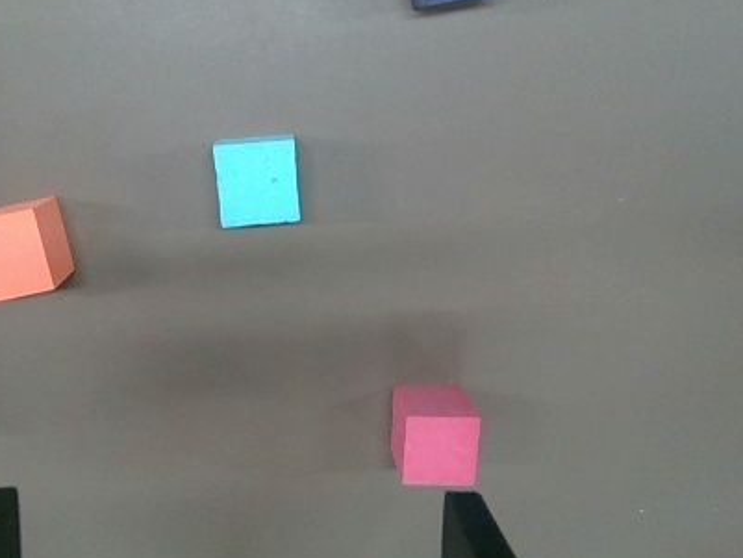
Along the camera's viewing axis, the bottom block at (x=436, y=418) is 21.8 inches out.
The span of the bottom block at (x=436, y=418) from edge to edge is 2.7 inches.
